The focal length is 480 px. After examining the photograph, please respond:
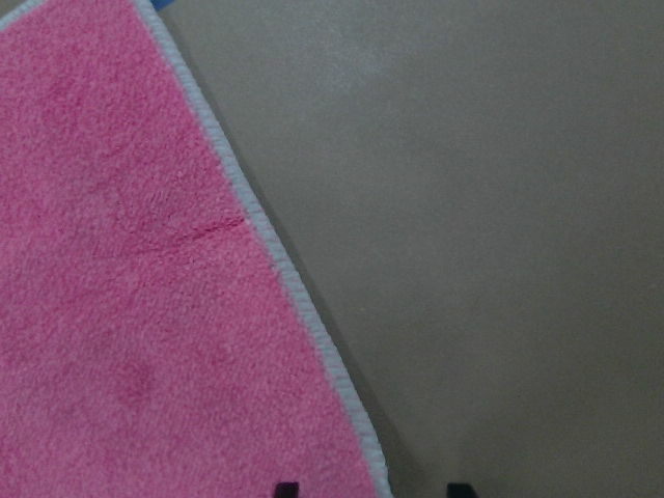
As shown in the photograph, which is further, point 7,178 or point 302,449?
point 7,178

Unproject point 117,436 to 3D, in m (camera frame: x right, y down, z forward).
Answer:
(-0.077, 0.068, 0.172)

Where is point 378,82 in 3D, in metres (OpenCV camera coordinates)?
(0.017, -0.062, 0.180)

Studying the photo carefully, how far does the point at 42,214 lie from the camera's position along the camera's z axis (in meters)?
0.190

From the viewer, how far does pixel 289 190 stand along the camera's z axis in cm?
17.8

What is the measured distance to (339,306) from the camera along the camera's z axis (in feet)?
0.558

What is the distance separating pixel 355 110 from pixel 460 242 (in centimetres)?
6.2

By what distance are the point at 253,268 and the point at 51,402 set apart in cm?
9.1

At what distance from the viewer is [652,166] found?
16.3cm

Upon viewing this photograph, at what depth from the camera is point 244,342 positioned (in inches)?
6.76

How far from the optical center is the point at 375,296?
169 millimetres

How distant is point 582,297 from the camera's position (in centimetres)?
16.0

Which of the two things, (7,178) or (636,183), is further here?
(7,178)

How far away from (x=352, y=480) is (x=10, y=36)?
0.226 meters

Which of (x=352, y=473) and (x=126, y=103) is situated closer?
(x=352, y=473)

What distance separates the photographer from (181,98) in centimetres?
18.9

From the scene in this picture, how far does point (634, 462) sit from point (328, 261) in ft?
0.387

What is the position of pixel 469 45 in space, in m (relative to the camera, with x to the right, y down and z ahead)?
(0.051, -0.075, 0.177)

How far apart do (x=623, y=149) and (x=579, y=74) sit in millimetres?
31

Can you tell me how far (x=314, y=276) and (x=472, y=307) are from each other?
5.6cm

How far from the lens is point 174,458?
0.553 feet
